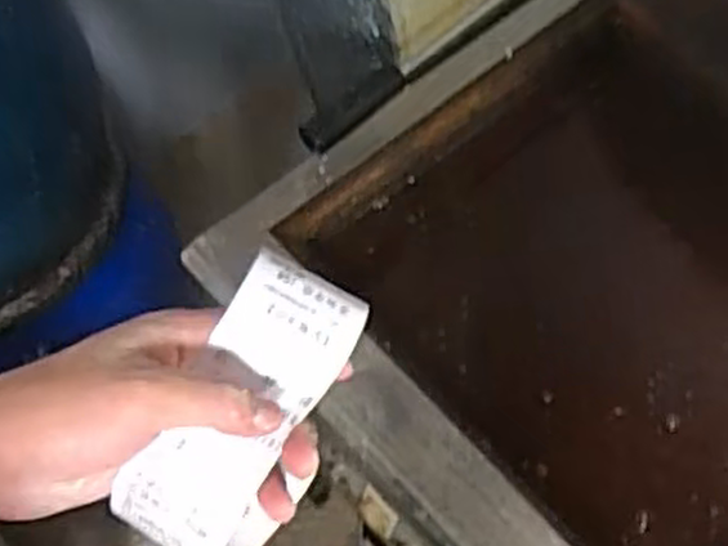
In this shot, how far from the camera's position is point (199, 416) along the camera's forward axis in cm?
38.4

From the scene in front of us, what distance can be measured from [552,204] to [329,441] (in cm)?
35.0

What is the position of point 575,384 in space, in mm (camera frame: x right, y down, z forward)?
(173, 91, 783)

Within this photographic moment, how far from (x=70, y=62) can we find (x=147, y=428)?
1.835 feet

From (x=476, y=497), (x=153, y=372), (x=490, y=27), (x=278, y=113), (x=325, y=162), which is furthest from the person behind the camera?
(x=278, y=113)

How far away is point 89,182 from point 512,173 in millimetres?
407

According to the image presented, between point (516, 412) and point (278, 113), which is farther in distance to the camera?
point (278, 113)

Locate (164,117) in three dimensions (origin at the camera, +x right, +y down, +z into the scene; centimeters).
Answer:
(-32.6, -25.6, 162.6)

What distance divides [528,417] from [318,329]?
15.50 inches

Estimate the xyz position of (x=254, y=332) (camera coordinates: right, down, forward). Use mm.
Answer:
(-46, 26, 420)

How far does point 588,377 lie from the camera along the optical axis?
2.568ft

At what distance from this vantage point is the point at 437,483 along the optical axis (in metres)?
0.661

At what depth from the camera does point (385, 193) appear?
2.831 feet

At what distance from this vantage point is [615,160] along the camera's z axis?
91.0 centimetres

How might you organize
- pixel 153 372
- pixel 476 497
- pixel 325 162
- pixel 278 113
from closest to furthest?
pixel 153 372, pixel 476 497, pixel 325 162, pixel 278 113

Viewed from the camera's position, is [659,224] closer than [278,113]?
Yes

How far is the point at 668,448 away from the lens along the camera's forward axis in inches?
29.45

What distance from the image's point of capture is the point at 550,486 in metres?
0.757

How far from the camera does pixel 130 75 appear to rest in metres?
1.533

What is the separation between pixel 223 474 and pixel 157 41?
1149 millimetres

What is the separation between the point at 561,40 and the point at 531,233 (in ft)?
0.602

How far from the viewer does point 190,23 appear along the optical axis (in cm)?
142.9

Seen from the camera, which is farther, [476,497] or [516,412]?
[516,412]
